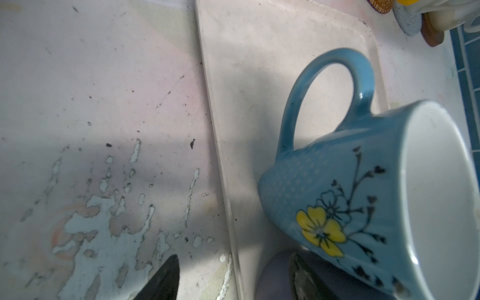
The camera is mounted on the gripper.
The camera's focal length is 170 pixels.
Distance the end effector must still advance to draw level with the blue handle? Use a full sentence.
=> The forward offset of the blue handle from the gripper's fingertips along the gripper's pointing direction is 3.5 cm.
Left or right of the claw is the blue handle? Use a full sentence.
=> With the gripper as reference, the blue handle sits to the right.
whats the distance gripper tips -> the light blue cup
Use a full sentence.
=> Measured at the fingertips, my distance to the light blue cup is 7.3 cm.
